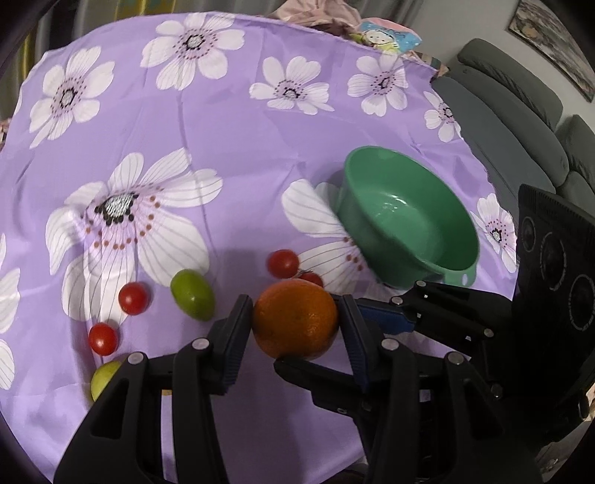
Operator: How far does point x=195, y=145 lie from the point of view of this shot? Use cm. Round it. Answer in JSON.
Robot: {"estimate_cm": 30}
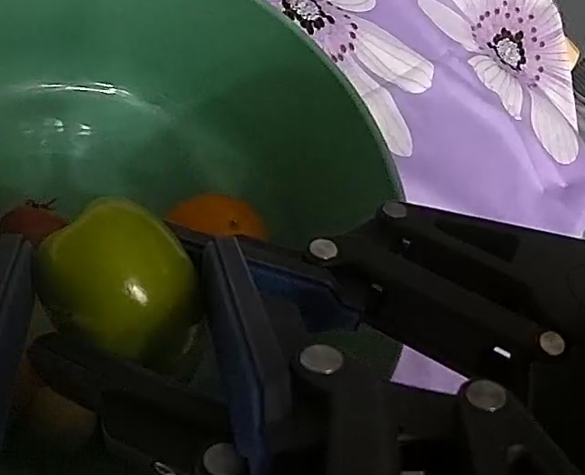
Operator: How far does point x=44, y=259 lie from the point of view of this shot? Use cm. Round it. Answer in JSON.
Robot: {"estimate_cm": 11}
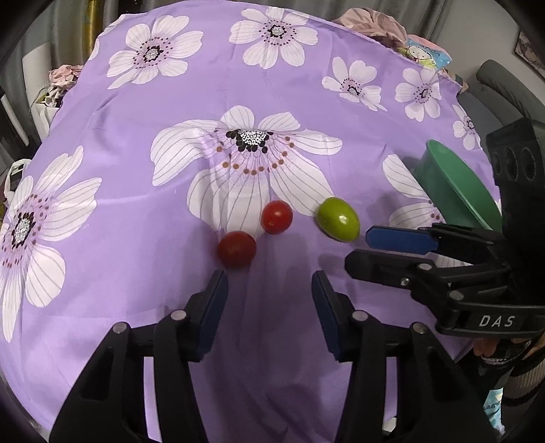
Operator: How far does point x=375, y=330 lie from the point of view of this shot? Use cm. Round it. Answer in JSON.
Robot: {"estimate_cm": 7}
